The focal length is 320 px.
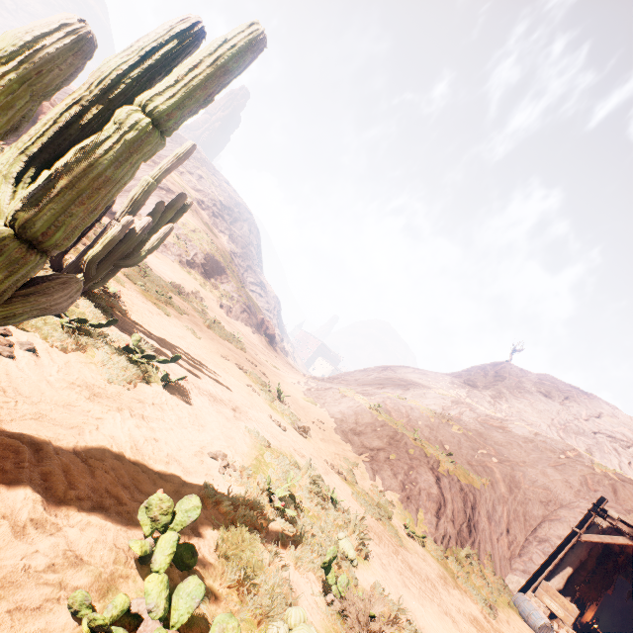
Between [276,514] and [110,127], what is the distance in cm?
468

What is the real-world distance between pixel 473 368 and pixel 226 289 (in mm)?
37213

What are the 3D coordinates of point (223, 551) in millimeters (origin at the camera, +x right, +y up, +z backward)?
(-880, -2211, -2979)

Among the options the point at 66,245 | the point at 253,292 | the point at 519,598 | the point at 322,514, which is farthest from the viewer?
the point at 253,292

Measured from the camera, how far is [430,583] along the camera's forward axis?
7035mm

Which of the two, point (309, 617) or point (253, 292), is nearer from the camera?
point (309, 617)

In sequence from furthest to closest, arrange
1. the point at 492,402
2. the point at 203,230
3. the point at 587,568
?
the point at 203,230, the point at 492,402, the point at 587,568

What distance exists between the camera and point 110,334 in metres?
5.46

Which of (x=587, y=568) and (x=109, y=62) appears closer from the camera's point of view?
(x=109, y=62)

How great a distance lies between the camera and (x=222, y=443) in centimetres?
525

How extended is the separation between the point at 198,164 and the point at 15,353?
80249 millimetres

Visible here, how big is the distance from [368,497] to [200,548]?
803 centimetres

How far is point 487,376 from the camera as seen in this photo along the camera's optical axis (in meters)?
44.6

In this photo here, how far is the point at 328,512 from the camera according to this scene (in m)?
5.82

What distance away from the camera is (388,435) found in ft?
51.7

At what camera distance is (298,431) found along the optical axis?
411 inches

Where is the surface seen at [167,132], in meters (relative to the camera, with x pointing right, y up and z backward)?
(-1.06, 1.31, -2.25)

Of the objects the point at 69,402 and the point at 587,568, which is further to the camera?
the point at 587,568

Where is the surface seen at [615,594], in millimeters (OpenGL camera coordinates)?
(17518, -16302, -18531)

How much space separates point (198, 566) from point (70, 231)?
8.87 feet

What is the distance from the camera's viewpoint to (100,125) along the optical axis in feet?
7.47

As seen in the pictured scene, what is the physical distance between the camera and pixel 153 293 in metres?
12.9

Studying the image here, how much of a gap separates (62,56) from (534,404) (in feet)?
154
